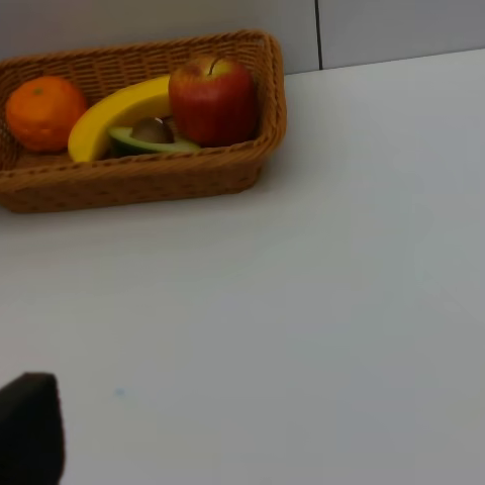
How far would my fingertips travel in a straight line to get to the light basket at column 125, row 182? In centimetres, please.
42.0
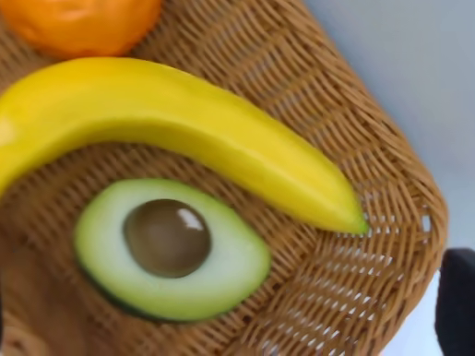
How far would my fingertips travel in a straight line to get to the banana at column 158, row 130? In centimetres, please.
13.4
